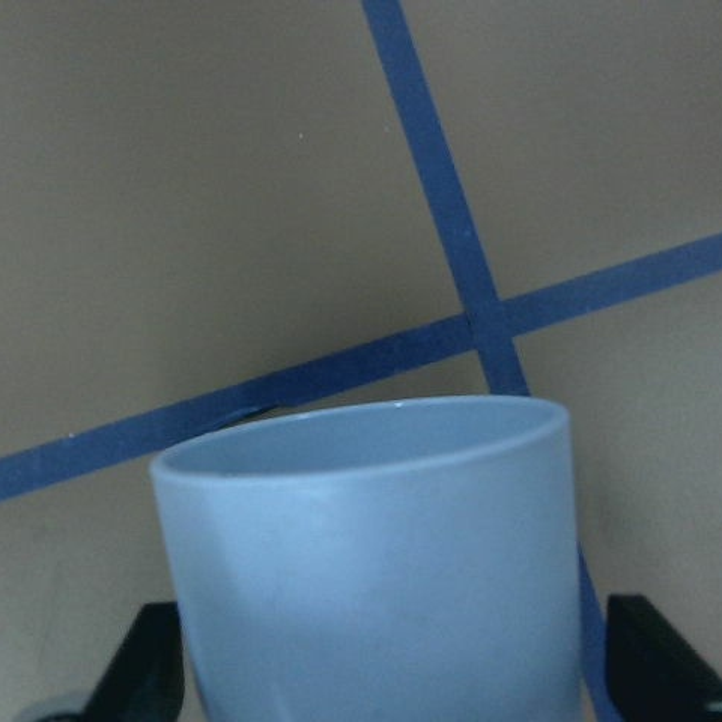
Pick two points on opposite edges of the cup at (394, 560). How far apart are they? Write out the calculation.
True span ≈ 7.3 cm
Edge pixels: (169, 565), (578, 557)
Span in the image = √((578 - 169)² + (565 - 557)²) = 409 px
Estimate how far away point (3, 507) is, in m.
0.17
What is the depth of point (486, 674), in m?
0.10
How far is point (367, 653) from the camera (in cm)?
10.1
